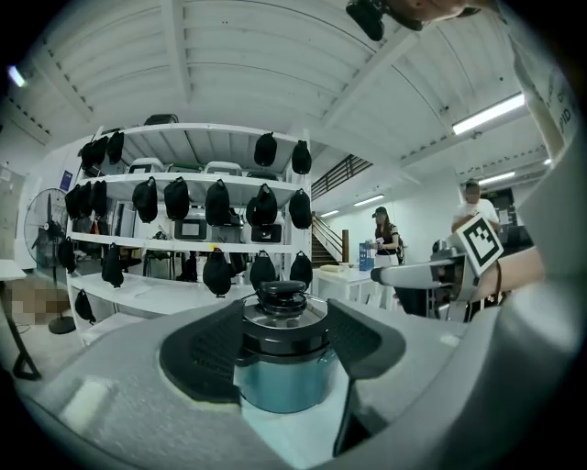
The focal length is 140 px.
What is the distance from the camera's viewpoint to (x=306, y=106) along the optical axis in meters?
1.499

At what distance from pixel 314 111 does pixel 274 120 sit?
1.896 ft

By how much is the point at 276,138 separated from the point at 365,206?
4.633m

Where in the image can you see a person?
[382,233]

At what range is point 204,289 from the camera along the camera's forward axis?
104.3 centimetres

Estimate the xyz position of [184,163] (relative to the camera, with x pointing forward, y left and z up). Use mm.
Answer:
(875, 821, 556)

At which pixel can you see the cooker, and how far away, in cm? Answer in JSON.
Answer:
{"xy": [282, 363], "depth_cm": 17.6}

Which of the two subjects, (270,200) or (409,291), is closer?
(409,291)

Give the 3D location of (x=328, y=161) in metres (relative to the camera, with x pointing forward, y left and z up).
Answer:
(4.099, -1.294, 2.369)

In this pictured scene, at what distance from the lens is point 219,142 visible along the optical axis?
95.2cm

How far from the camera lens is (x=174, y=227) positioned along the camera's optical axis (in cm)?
80.0

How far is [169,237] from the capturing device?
79.9 cm

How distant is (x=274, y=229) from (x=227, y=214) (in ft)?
1.263

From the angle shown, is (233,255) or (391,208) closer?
(233,255)

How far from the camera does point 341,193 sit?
15.132ft

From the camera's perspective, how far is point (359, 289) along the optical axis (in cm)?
174.8

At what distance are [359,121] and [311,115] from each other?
0.758 m

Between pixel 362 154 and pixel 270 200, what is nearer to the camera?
pixel 270 200

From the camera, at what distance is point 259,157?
2.811 ft
